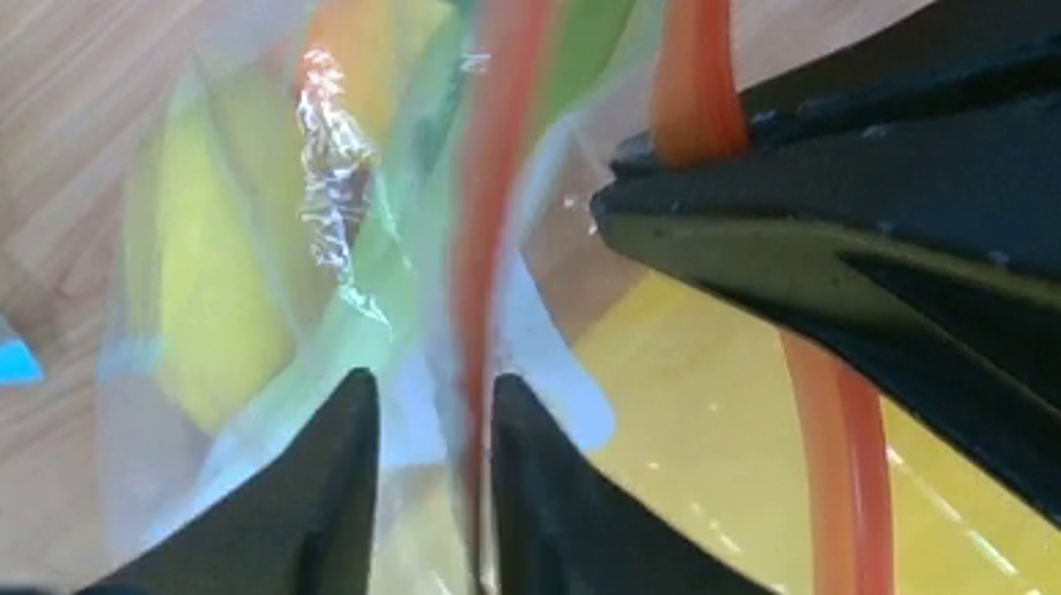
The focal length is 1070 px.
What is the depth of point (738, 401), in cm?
32.5
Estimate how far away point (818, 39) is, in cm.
32.2
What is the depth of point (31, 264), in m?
0.363
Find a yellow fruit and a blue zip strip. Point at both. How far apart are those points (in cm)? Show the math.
Yellow fruit: pixel (226, 283), depth ≈ 34.7 cm
Blue zip strip: pixel (6, 366), depth ≈ 34.2 cm
Offset across the image ≈ 7.5 cm
Depth offset = 34.7 - 34.2 = 0.5 cm
Total distance = √(offset across the image² + depth offset²) = √(7.5² + 0.5²) = 7.5 cm
